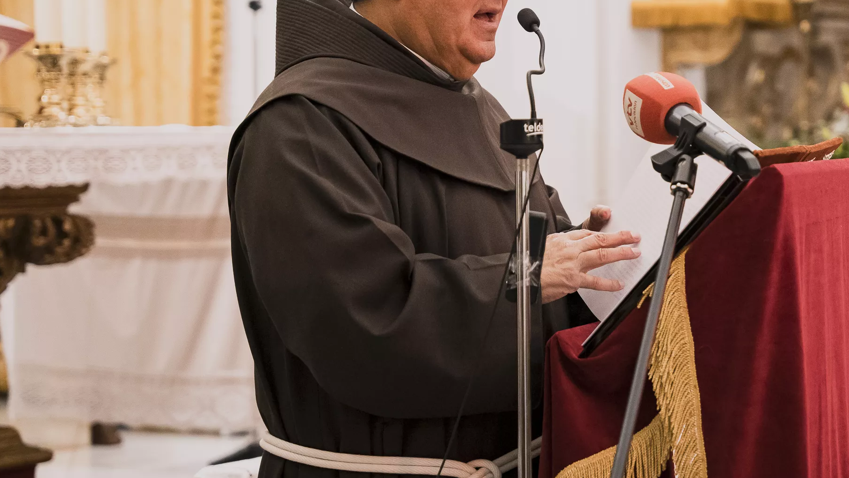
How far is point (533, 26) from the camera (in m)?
1.956
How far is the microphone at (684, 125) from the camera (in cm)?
181.5
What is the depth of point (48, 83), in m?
4.922
